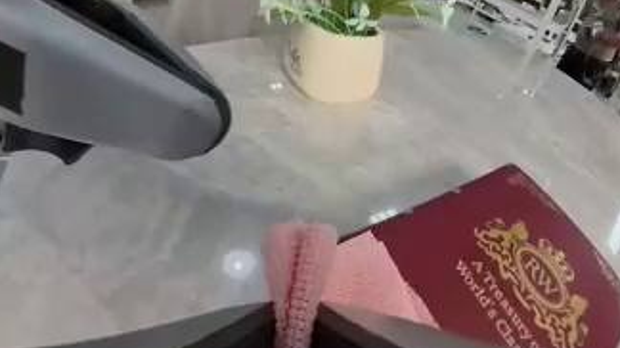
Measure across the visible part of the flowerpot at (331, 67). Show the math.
Real size ~ 7.1 cm
Edge pixels: (327, 102), (336, 36)
Size in pixels = sqrt((336 - 327)**2 + (102 - 36)**2) = 67 px
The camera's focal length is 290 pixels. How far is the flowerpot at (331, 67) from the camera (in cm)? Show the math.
Distance = focal length * real size / size in pixels = 290 * 7.1 / 67 = 30.7 cm
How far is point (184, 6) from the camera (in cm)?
55.8
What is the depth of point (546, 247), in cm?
15.6
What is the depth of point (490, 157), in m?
0.293
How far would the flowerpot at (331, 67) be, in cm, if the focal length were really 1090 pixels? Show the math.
Distance = focal length * real size / size in pixels = 1090 * 7.1 / 67 = 115.5 cm
